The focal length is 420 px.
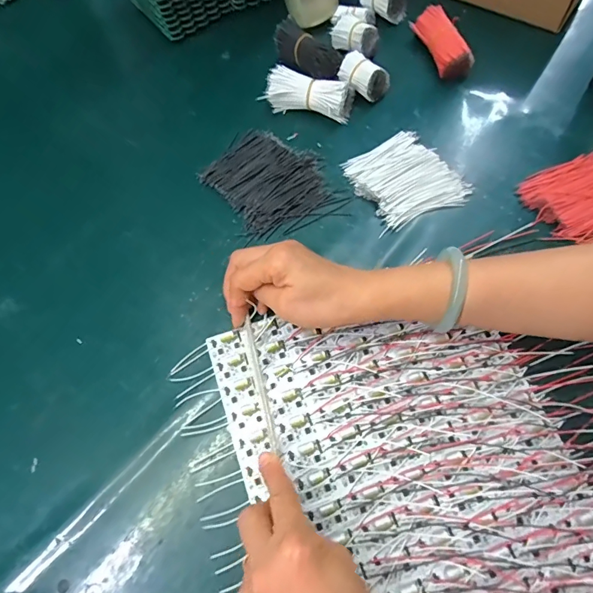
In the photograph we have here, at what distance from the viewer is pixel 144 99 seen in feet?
1.631

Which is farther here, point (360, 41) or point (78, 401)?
point (360, 41)

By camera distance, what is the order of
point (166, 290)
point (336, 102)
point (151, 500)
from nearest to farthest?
point (151, 500)
point (166, 290)
point (336, 102)

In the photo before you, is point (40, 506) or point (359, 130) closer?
point (40, 506)

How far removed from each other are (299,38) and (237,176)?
0.180m

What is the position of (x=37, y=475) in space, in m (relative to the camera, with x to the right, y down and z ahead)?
(-0.210, 0.145, 0.343)

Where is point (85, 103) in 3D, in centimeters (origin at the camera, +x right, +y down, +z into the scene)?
(-25.4, -23.2, 51.0)

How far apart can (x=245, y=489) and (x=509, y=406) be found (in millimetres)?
220

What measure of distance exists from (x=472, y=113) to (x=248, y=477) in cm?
43.4

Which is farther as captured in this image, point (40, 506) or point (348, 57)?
point (348, 57)

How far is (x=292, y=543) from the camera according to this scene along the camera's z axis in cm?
24.4

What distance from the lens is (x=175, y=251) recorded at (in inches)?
16.44

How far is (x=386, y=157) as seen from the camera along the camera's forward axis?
0.442 metres

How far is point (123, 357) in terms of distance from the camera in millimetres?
375

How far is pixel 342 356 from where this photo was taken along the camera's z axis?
0.369 meters

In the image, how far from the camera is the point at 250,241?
418 mm

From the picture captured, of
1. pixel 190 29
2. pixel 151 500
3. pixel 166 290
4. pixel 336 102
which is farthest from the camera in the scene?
pixel 190 29

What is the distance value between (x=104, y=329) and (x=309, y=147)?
27.8 cm

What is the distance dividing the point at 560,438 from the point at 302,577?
0.230 meters

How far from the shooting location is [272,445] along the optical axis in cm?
34.0

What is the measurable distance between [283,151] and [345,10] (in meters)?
0.206

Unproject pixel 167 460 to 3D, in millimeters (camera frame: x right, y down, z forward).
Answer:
(-104, 131, 339)

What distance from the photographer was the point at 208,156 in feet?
1.514
